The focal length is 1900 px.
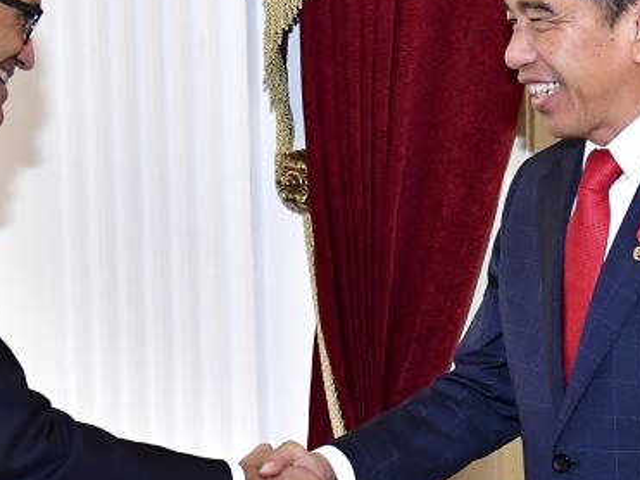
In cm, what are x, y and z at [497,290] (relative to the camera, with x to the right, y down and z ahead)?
(29, 8, 309)

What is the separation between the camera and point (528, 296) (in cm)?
286

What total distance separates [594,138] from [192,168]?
1.20m

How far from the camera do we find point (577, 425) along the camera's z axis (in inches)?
106

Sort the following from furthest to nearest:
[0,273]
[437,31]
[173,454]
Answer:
[0,273], [437,31], [173,454]

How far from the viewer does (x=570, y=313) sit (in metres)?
2.82

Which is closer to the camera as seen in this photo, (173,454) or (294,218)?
(173,454)

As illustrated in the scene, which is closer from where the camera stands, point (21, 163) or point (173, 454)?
point (173, 454)

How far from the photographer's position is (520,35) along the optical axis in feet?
9.28

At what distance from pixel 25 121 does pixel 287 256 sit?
2.29ft

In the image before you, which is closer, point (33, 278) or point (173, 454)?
point (173, 454)

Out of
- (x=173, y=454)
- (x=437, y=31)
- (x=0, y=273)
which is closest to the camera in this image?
(x=173, y=454)

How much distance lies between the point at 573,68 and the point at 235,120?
1.14 meters

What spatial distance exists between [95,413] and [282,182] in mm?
684

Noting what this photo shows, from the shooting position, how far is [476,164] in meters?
3.53

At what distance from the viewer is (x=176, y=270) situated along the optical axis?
3858 millimetres

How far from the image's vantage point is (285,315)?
12.5 ft

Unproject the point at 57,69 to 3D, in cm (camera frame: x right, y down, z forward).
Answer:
(-55, -36, 401)

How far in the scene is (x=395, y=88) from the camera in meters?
3.57

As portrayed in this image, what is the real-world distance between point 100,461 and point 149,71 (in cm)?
121

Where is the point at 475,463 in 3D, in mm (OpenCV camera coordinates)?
(315, 454, 3854)

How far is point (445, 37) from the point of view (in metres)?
3.54

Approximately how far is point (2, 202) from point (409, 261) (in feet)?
3.45
